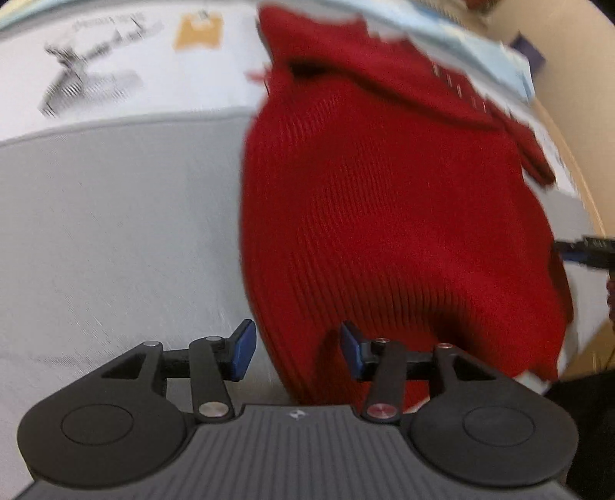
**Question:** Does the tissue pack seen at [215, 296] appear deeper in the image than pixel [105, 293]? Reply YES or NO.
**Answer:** I don't see the tissue pack anywhere in the frame.

**Question:** At which pixel can you see a white printed sheet, and how far away, in millimetres?
**Answer:** [115, 77], 221 millimeters

